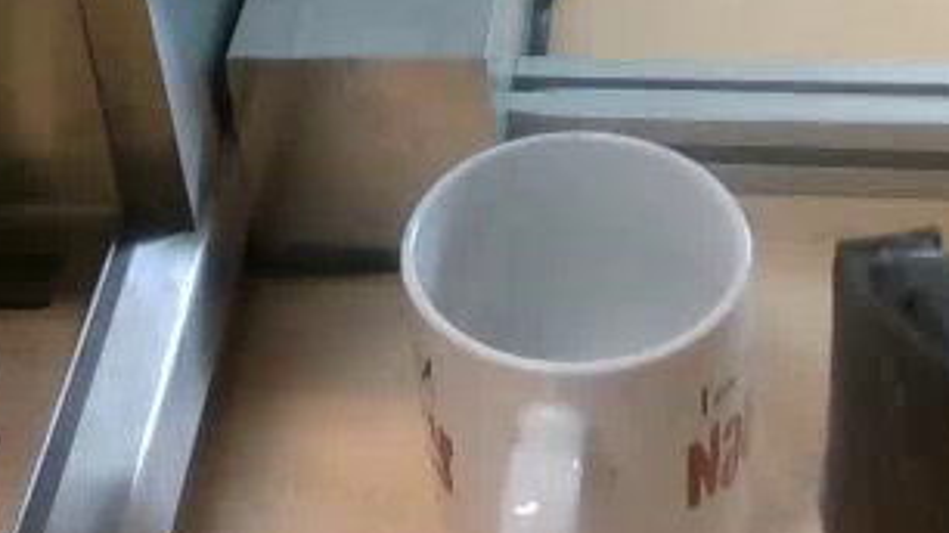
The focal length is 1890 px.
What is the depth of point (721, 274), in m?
0.444
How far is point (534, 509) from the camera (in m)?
0.393
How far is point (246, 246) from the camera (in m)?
0.563
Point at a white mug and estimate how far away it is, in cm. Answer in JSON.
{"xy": [575, 271], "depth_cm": 48.3}
